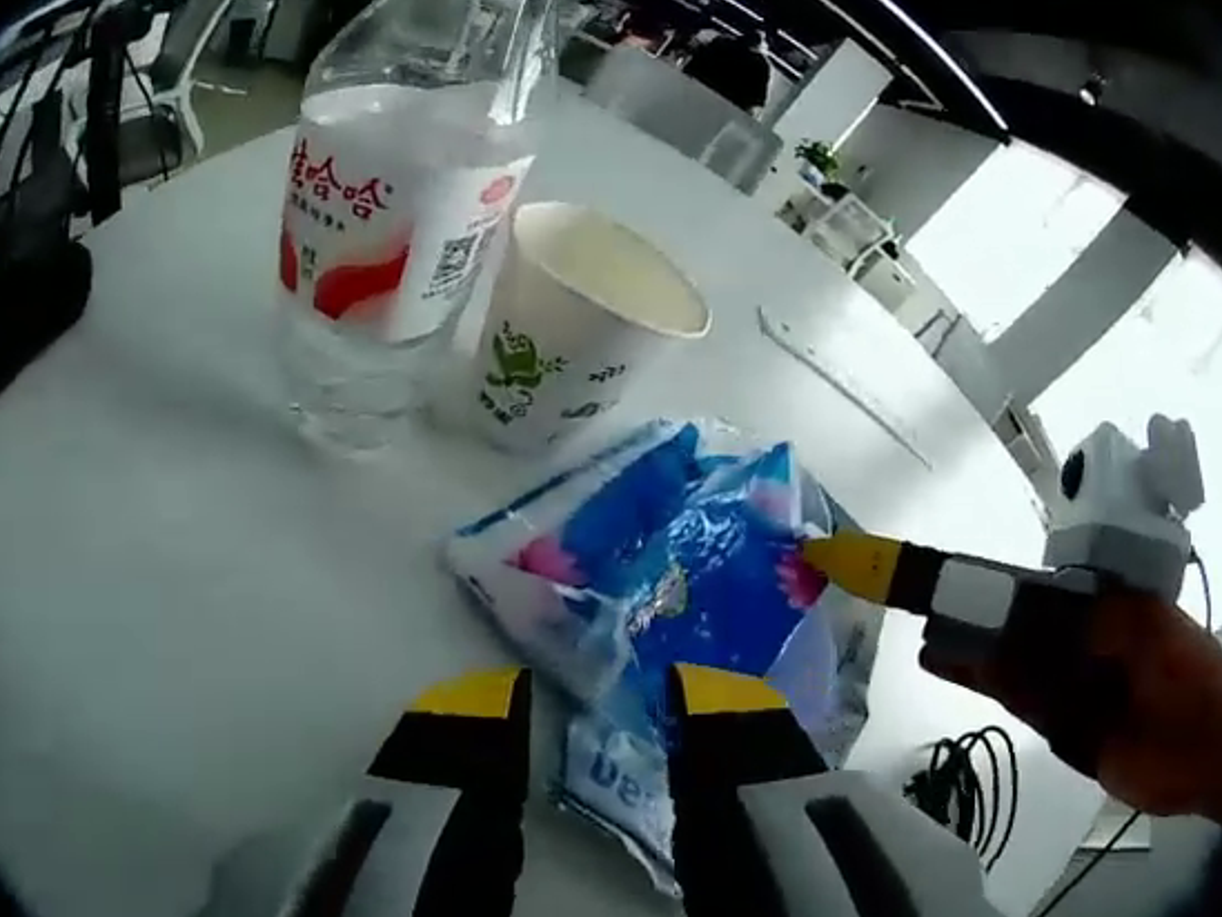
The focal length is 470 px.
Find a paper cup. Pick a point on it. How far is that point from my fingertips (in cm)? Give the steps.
Where the fingertips would meet: pixel (589, 645), depth ≈ 12.4 cm
Paper cup: pixel (593, 301), depth ≈ 12.3 cm
Forward = object depth − fingertip depth = 12.3 − 12.4 = -0.1 cm
Right of the fingertips ≈ 0.1 cm
Down from the fingertips ≈ -9.5 cm
Total distance = √(forward² + right² + down²) = √((-0.1)² + 0.1² + (-9.5)²) = 9.5 cm
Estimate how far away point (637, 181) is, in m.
0.47
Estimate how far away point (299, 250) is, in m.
0.08
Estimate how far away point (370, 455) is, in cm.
15.3
